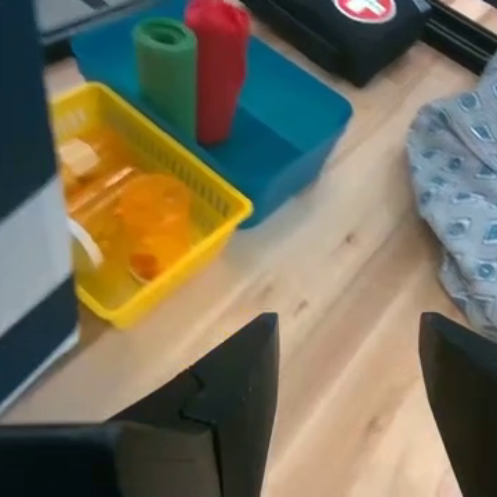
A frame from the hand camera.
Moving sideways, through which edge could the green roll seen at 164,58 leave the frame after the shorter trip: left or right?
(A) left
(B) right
(A)
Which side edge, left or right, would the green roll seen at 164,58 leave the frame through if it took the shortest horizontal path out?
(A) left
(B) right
(A)
